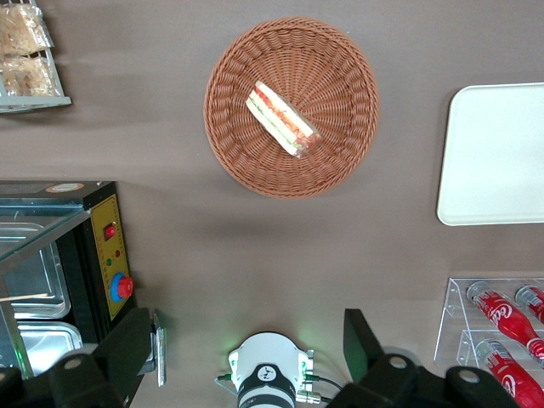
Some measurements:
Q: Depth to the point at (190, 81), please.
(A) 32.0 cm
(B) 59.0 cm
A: (B)
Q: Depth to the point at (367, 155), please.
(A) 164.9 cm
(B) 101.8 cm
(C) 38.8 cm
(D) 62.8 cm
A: (D)
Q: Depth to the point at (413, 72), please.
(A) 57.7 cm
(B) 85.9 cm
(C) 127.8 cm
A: (A)
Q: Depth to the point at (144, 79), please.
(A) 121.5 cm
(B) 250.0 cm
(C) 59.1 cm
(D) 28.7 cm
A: (C)
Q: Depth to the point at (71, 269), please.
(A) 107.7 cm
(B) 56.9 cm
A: (B)
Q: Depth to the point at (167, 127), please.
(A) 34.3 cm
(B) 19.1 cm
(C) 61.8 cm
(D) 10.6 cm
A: (C)
